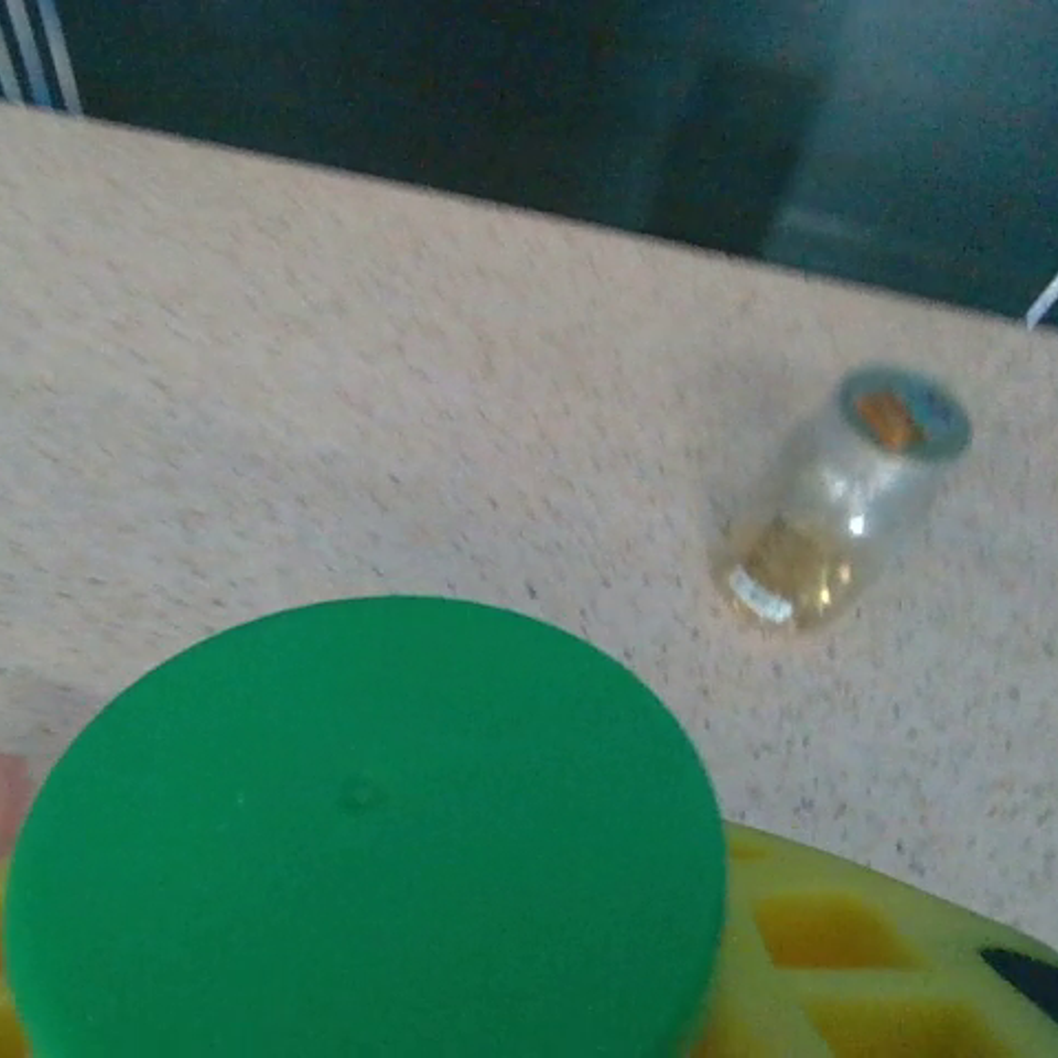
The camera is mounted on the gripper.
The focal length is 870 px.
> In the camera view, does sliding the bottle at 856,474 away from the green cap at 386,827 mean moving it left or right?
right
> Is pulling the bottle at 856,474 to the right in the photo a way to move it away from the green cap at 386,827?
yes
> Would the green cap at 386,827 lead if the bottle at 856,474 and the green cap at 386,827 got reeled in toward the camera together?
yes
